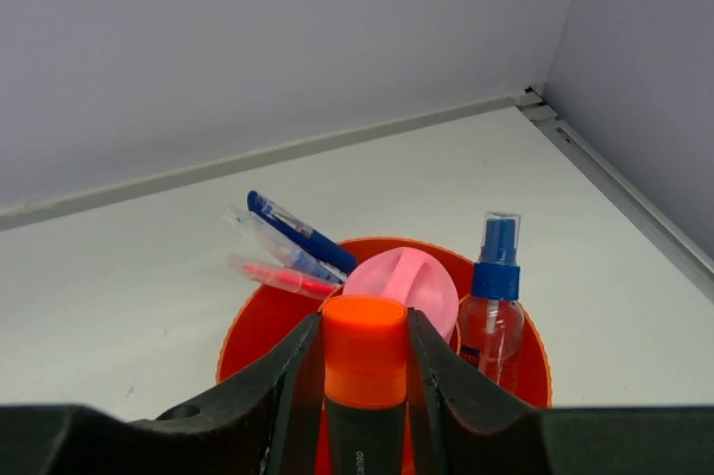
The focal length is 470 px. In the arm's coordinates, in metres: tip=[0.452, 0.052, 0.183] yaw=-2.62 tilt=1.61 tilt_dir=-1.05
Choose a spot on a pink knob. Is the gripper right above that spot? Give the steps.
Pink knob: at (404, 286)
Spot straight below the gripper: (365, 324)
Gap right in the picture ≈ 0.012 m
Gap up in the picture ≈ 0.014 m
Picture right, in the arm's axes = (cos(yaw), sin(yaw)) = (cos(-2.62), sin(-2.62)) = (-0.867, -0.498)
Picture up, in the arm's axes = (-sin(yaw), cos(yaw)) = (0.498, -0.867)
Move = gap right · picture right + gap up · picture up = 0.012 · (-0.867, -0.498) + 0.014 · (0.498, -0.867) = (-0.003, -0.018) m
New position = tip + move = (0.452, 0.052) + (-0.003, -0.018) = (0.449, 0.034) m
Distance to move = √((-0.003)² + (-0.018)²) = 0.018 m
Lined up (within 0.02 m)? 0.018 < 0.02, so yes
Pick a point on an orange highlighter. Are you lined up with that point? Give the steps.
Orange highlighter: at (364, 450)
Spot straight below the gripper: (365, 324)
Gap right in the picture ≈ -0.001 m
Gap up in the picture ≈ -0.033 m
Picture right, in the arm's axes = (cos(yaw), sin(yaw)) = (cos(-2.62), sin(-2.62)) = (-0.867, -0.498)
Picture up, in the arm's axes = (-sin(yaw), cos(yaw)) = (0.498, -0.867)
Move = gap right · picture right + gap up · picture up = -0.001 · (-0.867, -0.498) + (-0.033) · (0.498, -0.867) = (-0.016, 0.029) m
New position = tip + move = (0.452, 0.052) + (-0.016, 0.029) = (0.436, 0.081) m
Distance to move = √((-0.016)² + 0.029²) = 0.033 m
Lined up (within 0.02 m)? 0.033 ≥ 0.02, so no
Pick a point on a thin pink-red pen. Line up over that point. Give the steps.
Thin pink-red pen: at (279, 276)
Spot straight below the gripper: (365, 324)
Gap right in the picture ≈ -0.041 m
Gap up in the picture ≈ 0.049 m
Picture right, in the arm's axes = (cos(yaw), sin(yaw)) = (cos(-2.62), sin(-2.62)) = (-0.867, -0.498)
Picture up, in the arm's axes = (-sin(yaw), cos(yaw)) = (0.498, -0.867)
Move = gap right · picture right + gap up · picture up = -0.041 · (-0.867, -0.498) + 0.049 · (0.498, -0.867) = (0.060, -0.022) m
New position = tip + move = (0.452, 0.052) + (0.060, -0.022) = (0.512, 0.030) m
Distance to move = √(0.060² + (-0.022)²) = 0.064 m
Lined up already (within 0.02 m)? 0.064 ≥ 0.02, so no
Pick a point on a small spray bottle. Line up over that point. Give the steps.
Small spray bottle: at (493, 295)
Spot straight below the gripper: (365, 324)
Gap right in the picture ≈ 0.056 m
Gap up in the picture ≈ 0.049 m
Picture right, in the arm's axes = (cos(yaw), sin(yaw)) = (cos(-2.62), sin(-2.62)) = (-0.867, -0.498)
Picture up, in the arm's axes = (-sin(yaw), cos(yaw)) = (0.498, -0.867)
Move = gap right · picture right + gap up · picture up = 0.056 · (-0.867, -0.498) + 0.049 · (0.498, -0.867) = (-0.024, -0.070) m
New position = tip + move = (0.452, 0.052) + (-0.024, -0.070) = (0.428, -0.018) m
Distance to move = √((-0.024)² + (-0.070)²) = 0.074 m
Lined up already (within 0.02 m)? 0.074 ≥ 0.02, so no
